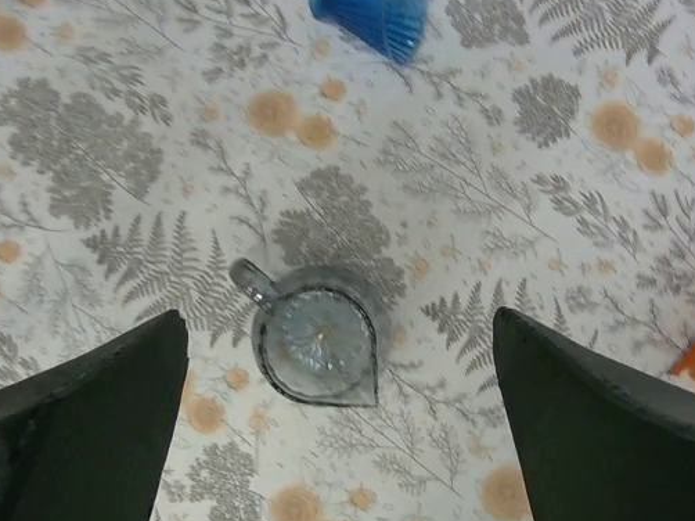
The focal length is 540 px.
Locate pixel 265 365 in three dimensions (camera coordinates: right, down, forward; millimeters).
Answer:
(-53, 67, 349)

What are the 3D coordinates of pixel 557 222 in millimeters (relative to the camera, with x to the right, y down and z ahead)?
(173, -32, 449)

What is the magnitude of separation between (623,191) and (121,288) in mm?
425

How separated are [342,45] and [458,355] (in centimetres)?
27.7

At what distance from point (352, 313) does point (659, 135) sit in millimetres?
312

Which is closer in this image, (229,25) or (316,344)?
(316,344)

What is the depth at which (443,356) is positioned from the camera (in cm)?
44.3

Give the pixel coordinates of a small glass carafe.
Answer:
(317, 352)

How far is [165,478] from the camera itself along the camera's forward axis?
1.438ft

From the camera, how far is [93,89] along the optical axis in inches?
17.91

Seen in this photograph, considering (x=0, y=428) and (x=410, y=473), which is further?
(x=410, y=473)

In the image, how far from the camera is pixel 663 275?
1.464 ft

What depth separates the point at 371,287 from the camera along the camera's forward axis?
0.446 metres

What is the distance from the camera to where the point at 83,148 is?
1.484 ft

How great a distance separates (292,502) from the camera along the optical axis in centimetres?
43.7

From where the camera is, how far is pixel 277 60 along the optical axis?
0.456m

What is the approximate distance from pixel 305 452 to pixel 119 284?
20.5cm

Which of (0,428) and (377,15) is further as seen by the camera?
(377,15)
